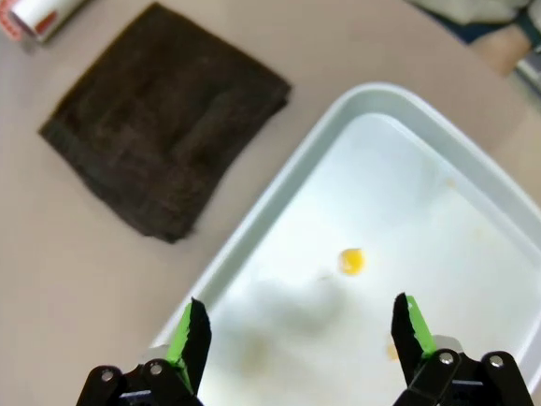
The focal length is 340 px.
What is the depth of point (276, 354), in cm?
23.8
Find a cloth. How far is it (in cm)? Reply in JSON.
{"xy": [165, 120], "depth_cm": 24.8}
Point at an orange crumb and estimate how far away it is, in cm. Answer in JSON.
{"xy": [352, 260], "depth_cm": 25.4}
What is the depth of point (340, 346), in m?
0.243
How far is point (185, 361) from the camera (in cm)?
10.9
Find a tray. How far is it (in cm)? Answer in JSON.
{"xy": [511, 217], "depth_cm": 27.1}
